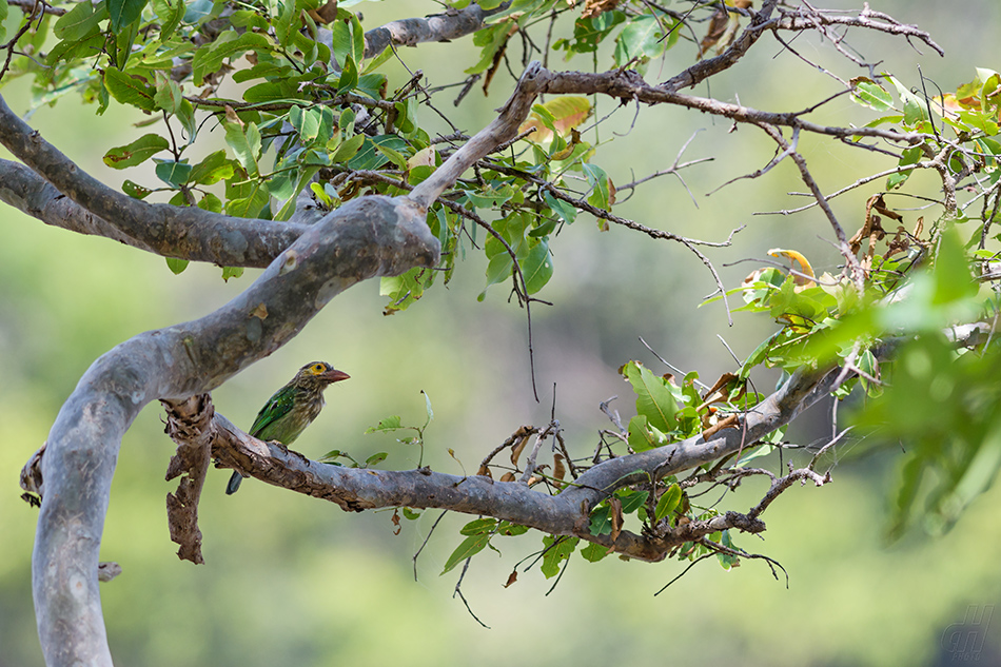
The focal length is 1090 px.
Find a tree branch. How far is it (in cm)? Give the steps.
Pixel: (519, 494)
Opposite edges: (172, 436), (783, 478)
Size in pixels = sqrt((783 - 172)^2 + (478 - 436)^2) = 612 px
Actual size: about 81.7 cm
Depth = focal length * actual size / size in pixels = 1090 * 81.7 / 612 = 145.5 cm
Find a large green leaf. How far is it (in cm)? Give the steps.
Pixel: (652, 396)
Opposite edges: (630, 361), (672, 429)
Size in pixels = sqrt((672 - 630)^2 + (429 - 361)^2) = 80 px
Actual size: about 11.4 cm
Depth = focal length * actual size / size in pixels = 1090 * 11.4 / 80 = 155.3 cm
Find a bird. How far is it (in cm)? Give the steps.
Pixel: (292, 409)
Opposite edges: (226, 493), (330, 365)
Size in pixels = sqrt((330 - 226)^2 + (493 - 365)^2) = 165 px
Actual size: about 27.7 cm
Depth = focal length * actual size / size in pixels = 1090 * 27.7 / 165 = 183.0 cm
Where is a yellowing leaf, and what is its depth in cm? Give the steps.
Pixel: (561, 116)
Opposite edges: (518, 131), (590, 102)
Size in pixels = sqrt((590 - 518)^2 + (131 - 102)^2) = 78 px
Actual size: about 11.5 cm
Depth = focal length * actual size / size in pixels = 1090 * 11.5 / 78 = 160.7 cm
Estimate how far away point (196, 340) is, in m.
0.980
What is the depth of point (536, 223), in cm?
150.4
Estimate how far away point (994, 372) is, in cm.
68.6
